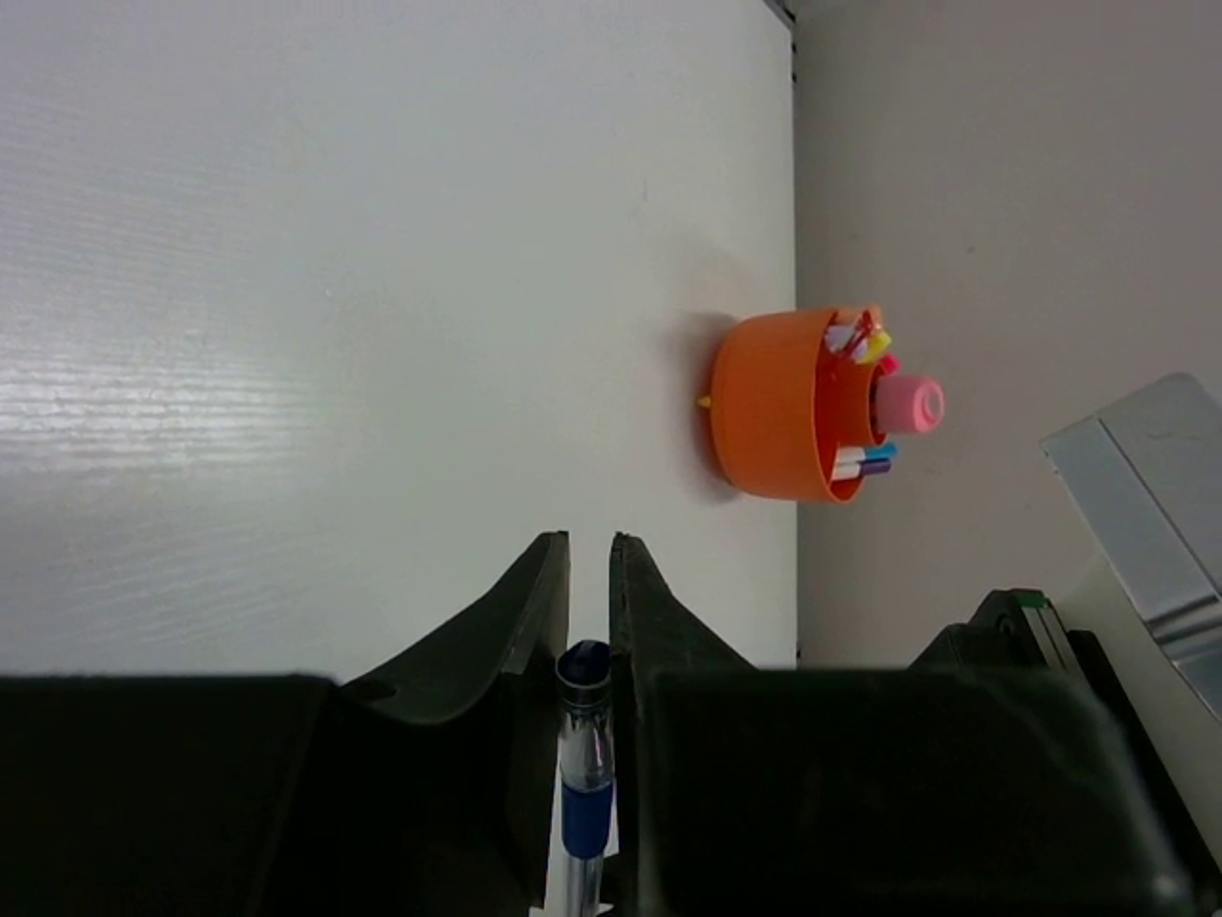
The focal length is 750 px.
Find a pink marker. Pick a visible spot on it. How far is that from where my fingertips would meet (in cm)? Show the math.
Where the fingertips would meet: at (584, 552), depth: about 14.9 cm
Pink marker: at (909, 405), depth: about 52.3 cm
Ahead = object depth - fingertip depth = 52.3 - 14.9 = 37.4 cm
Right of the fingertips: about 21.1 cm
Down from the fingertips: about -5.6 cm
Distance = sqrt(ahead^2 + right^2 + down^2) = sqrt(37.4^2 + 21.1^2 + (-5.6)^2) = 43.3 cm
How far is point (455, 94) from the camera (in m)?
0.36
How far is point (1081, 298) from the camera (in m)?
0.67
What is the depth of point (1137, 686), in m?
0.14
